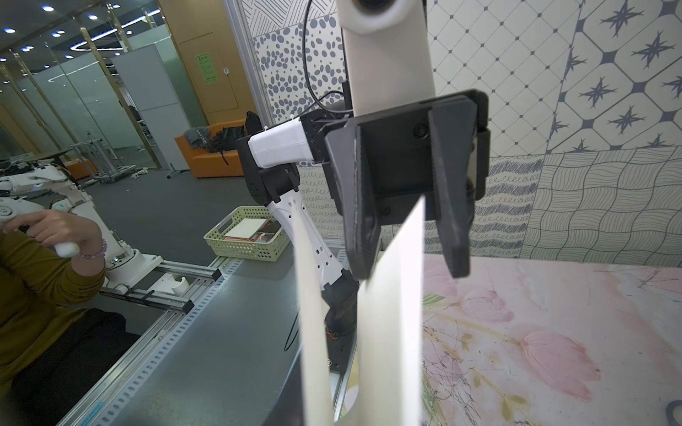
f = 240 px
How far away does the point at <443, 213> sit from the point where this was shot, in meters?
0.089 m
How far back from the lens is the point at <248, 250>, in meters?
0.831 m
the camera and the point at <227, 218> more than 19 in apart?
yes
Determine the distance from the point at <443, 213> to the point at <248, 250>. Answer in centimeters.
83.2 cm
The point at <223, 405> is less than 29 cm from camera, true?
no
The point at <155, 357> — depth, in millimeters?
601 mm
